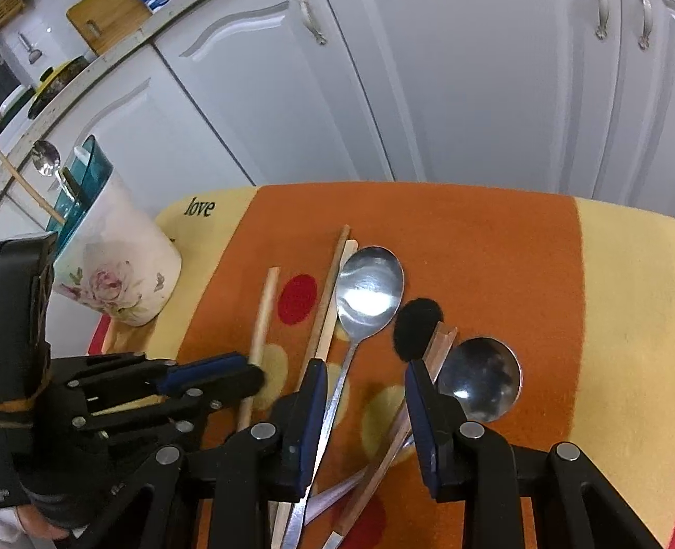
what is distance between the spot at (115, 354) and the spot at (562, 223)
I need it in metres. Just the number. 0.291
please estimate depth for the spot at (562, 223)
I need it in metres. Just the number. 0.161
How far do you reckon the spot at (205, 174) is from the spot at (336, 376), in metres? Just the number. 0.788
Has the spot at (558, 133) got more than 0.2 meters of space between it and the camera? Yes.
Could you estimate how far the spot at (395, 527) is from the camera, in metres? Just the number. 0.114
